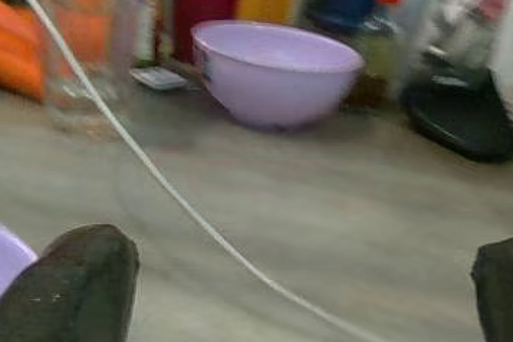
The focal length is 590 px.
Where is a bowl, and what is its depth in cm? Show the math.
Location: (280, 76)
Edge pixels: (201, 75), (355, 75)
Span in pixels = 355 - 201 = 154 px
True span ~ 12.0 cm
Depth = focal length * true span / span in pixels = 590 * 12.0 / 154 = 46.0 cm
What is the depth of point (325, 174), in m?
0.402
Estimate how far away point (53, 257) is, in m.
0.083
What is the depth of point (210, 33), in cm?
48.8
